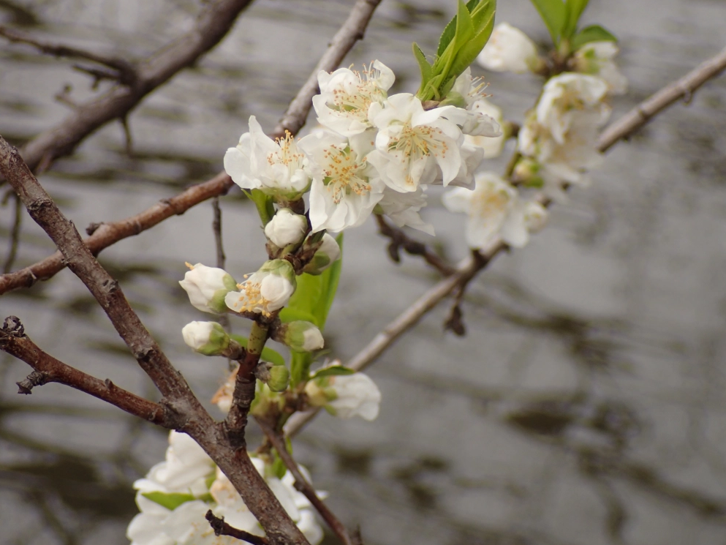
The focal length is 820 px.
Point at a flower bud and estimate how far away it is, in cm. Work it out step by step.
Location: (345, 396)
Opposite edges: (305, 388), (379, 401)
Size in pixels = sqrt((379 - 305)^2 + (401 - 388)^2) = 75 px
Physical size: about 1.8 cm
Distance from the camera = focal length * physical size / size in pixels = 820 * 1.8 / 75 = 19.7 cm
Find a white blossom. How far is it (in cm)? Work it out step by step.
Location: (493, 212)
Opposite edges: (445, 194), (541, 224)
Size in pixels = sqrt((541 - 445)^2 + (224 - 194)^2) = 101 px
Physical size: about 3.2 cm
Distance from the camera = focal length * physical size / size in pixels = 820 * 3.2 / 101 = 26.0 cm
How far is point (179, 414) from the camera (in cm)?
15.0
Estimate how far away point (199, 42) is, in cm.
26.9
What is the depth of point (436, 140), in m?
0.146
